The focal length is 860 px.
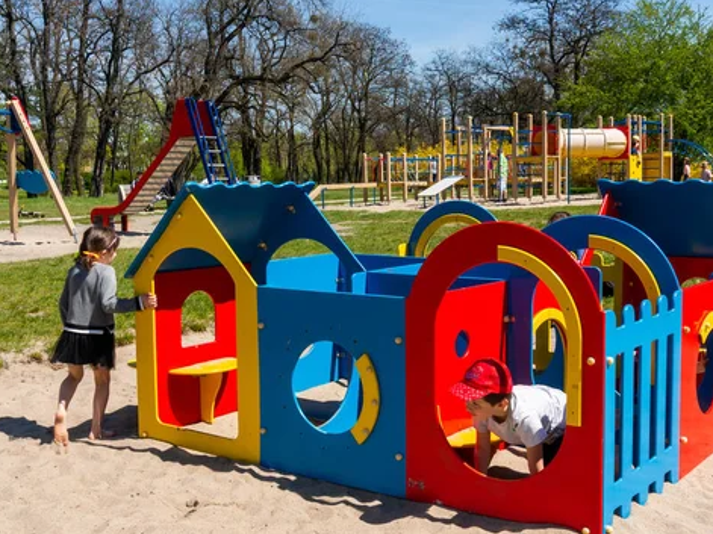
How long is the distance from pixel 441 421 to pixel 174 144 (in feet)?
49.6

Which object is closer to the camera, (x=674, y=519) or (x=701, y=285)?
(x=674, y=519)

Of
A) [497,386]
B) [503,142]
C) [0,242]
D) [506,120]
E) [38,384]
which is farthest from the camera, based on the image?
[506,120]

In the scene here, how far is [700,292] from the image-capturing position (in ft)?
14.9

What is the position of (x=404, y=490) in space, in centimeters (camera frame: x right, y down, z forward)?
(23, 108, 416)

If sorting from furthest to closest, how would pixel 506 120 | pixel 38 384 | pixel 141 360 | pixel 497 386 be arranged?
pixel 506 120 > pixel 38 384 > pixel 141 360 > pixel 497 386

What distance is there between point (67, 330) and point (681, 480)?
138 inches

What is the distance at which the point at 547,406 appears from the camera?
3.93m

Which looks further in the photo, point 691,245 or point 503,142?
point 503,142

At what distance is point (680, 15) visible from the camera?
37.8 meters

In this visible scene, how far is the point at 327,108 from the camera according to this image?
49.4 meters

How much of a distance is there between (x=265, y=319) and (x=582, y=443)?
6.03 ft

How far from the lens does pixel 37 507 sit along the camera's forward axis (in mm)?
4161

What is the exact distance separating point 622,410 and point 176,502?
2.15 metres

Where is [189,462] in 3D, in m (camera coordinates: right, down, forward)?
(-0.92, 1.08, 4.82)

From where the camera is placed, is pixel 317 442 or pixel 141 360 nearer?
pixel 317 442

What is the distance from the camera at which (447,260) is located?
3959mm

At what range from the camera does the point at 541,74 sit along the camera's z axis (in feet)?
155

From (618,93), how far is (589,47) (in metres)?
7.86

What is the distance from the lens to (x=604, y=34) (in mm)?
39857

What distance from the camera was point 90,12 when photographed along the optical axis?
39408mm

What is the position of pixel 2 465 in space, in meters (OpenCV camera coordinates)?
(-1.93, 1.08, 4.78)

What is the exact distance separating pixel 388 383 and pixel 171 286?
1952 mm
